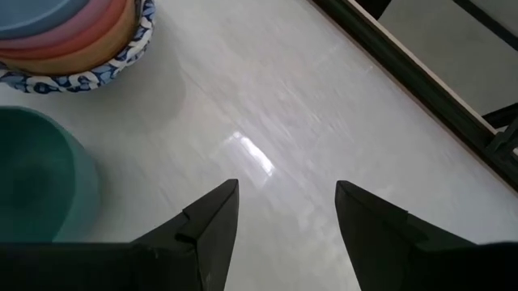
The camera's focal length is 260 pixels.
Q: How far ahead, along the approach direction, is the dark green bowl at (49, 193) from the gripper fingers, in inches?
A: 5.1
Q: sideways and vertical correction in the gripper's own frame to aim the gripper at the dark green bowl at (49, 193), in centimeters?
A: 22.2 to the left and 7.8 down
